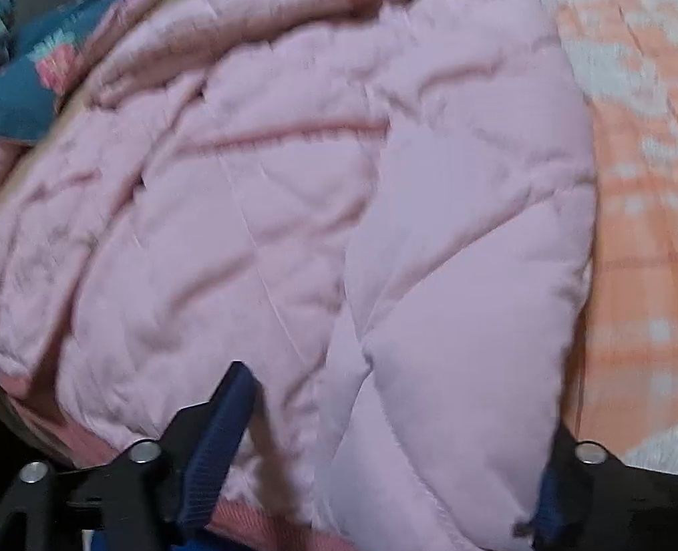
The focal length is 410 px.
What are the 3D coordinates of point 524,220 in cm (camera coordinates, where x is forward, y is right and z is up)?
(10.8, 5.3, 1.6)

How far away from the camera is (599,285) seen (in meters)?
0.131

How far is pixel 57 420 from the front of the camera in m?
0.223

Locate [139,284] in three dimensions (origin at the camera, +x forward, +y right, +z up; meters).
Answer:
(0.178, -0.095, -0.005)

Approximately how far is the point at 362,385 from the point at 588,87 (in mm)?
201

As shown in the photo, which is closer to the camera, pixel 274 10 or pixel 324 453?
pixel 324 453

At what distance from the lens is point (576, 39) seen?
0.651 feet

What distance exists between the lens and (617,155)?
0.152 m

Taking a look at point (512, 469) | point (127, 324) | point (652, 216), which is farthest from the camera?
point (127, 324)

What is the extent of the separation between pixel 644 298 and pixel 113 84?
0.520 m

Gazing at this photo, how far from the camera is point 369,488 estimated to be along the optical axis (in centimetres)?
8.4

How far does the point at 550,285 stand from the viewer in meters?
0.093

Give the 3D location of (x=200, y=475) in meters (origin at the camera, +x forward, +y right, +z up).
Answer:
(0.074, -0.029, -0.041)

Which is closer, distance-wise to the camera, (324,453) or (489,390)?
(489,390)

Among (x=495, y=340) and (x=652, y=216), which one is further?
(x=652, y=216)

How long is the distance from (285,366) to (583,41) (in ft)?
0.843

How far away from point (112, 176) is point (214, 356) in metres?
0.215

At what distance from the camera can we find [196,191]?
0.661ft

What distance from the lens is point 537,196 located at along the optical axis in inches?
4.56

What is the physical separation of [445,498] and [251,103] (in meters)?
0.245

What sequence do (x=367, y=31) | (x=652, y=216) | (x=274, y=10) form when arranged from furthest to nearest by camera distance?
(x=274, y=10) → (x=367, y=31) → (x=652, y=216)

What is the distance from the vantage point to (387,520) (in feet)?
0.258

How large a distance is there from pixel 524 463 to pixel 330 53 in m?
0.262
